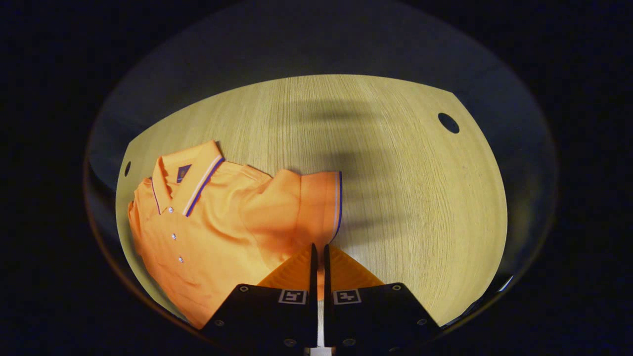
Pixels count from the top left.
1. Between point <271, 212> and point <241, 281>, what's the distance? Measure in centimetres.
As the crow flies, point <271, 212> to point <241, 281> is 11.1 cm.
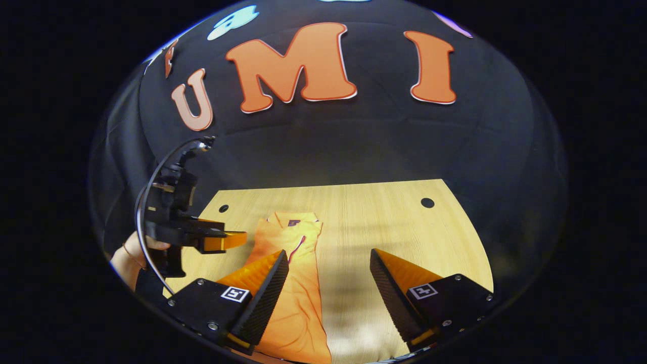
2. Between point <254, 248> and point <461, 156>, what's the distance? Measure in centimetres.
As the crow flies, point <254, 248> to point <461, 156> is 81.5 cm.
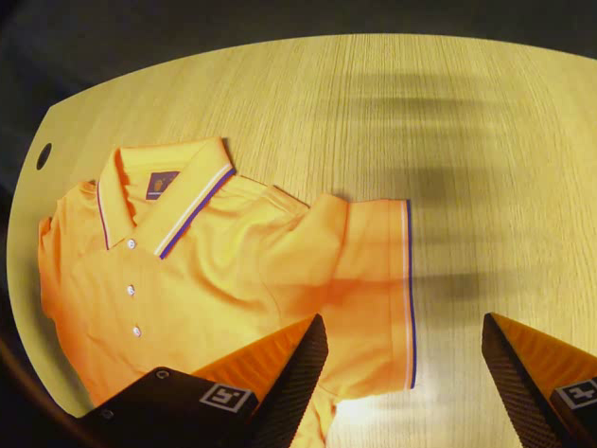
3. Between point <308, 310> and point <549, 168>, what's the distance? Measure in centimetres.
As the crow flies, point <308, 310> to point <549, 168> is 23.7 cm.
